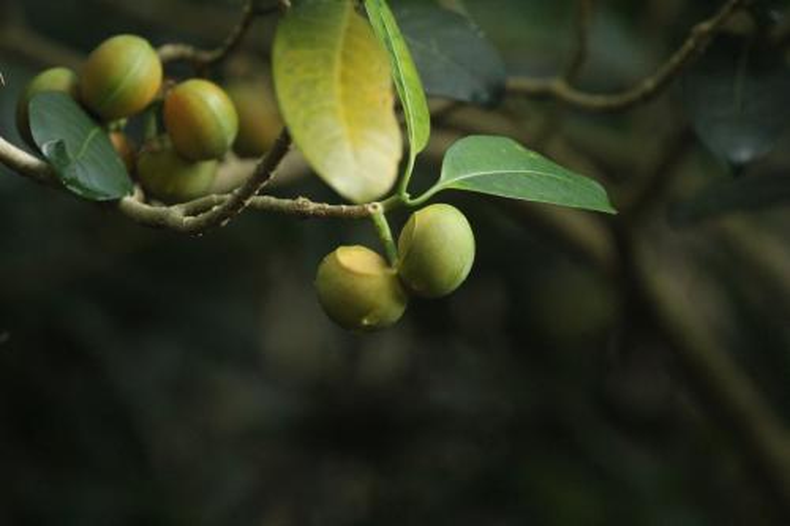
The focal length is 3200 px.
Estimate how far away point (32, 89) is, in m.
1.175
